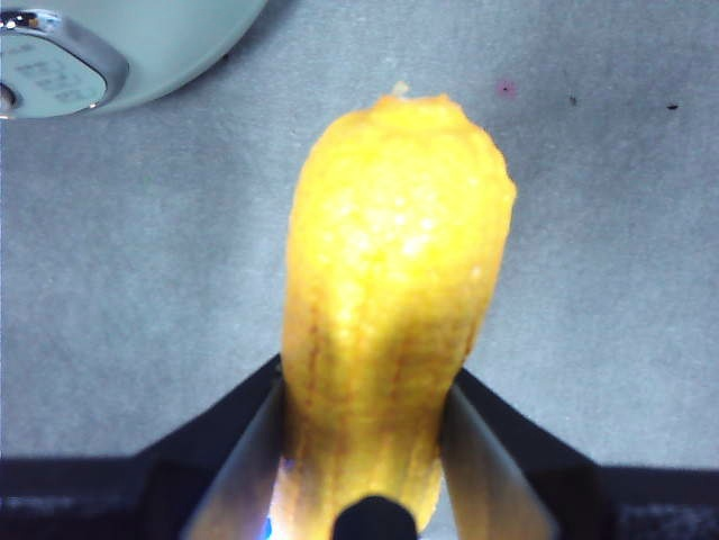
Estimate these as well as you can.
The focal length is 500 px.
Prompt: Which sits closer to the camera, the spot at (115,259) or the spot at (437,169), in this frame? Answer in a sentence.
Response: The nearer to the camera, of the spot at (115,259) and the spot at (437,169), is the spot at (437,169).

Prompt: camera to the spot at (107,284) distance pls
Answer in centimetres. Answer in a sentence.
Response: The distance between the lens and the spot at (107,284) is 29.8cm.

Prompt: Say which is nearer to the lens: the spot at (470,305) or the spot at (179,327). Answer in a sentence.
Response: When the spot at (470,305) and the spot at (179,327) are compared by distance to the camera, the closer is the spot at (470,305).

